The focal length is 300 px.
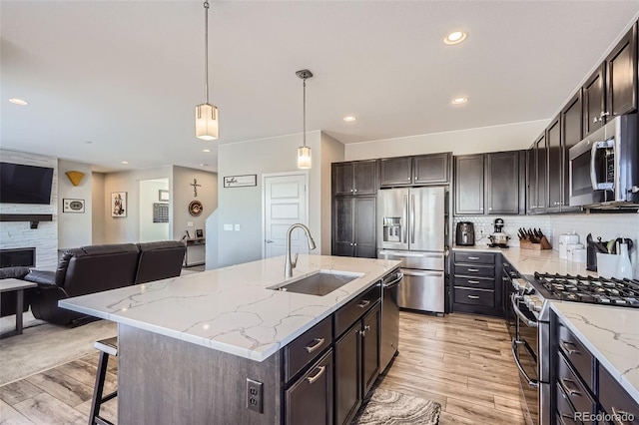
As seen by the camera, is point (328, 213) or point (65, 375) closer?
point (65, 375)

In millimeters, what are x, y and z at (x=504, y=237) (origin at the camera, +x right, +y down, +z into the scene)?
(2698, 371, 4312)

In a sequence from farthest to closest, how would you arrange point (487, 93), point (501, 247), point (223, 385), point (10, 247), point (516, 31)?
point (10, 247) → point (501, 247) → point (487, 93) → point (516, 31) → point (223, 385)

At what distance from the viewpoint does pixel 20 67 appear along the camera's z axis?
264cm

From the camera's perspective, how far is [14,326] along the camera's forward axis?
11.8ft

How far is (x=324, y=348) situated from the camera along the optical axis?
1.49m

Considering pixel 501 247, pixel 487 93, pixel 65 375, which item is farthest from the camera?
pixel 501 247

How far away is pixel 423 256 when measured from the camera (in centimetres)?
416

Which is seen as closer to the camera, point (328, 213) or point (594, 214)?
point (594, 214)

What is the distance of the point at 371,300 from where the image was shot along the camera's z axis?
2156mm

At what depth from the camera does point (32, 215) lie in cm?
641

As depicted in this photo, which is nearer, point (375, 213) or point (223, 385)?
point (223, 385)

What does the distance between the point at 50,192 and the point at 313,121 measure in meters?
6.53

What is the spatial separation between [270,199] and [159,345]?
385 cm

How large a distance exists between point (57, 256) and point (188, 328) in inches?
312

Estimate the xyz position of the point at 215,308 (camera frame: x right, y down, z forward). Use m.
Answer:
(-0.52, 0.48, 1.47)

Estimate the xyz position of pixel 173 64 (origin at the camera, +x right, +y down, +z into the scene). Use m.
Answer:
(-1.28, -1.30, 2.60)

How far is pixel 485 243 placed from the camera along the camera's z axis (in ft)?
15.0

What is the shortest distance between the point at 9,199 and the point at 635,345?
911cm

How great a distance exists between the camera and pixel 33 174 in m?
6.37

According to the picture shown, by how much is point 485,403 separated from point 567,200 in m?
1.73

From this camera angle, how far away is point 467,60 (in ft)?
8.25

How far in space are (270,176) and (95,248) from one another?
2.64m
